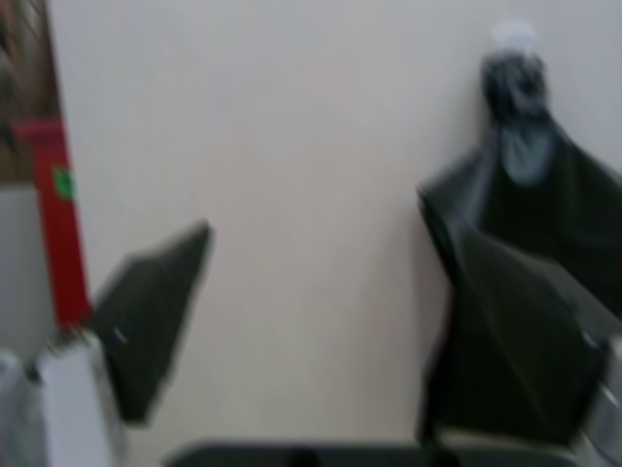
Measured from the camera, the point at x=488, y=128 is 43.3 centimeters away.
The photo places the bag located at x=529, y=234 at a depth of 41.8 centimeters.
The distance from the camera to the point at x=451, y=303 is 38.6 centimeters.
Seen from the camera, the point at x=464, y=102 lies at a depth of 42.6 centimeters.
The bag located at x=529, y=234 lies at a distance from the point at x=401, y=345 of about 20.7 centimeters.
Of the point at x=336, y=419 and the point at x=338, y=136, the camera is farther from the point at x=336, y=419.
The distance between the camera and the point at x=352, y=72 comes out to 41.5 centimeters.
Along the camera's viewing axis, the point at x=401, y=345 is 48.4 centimeters out.
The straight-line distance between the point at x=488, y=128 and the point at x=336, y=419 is 39.3 centimeters.
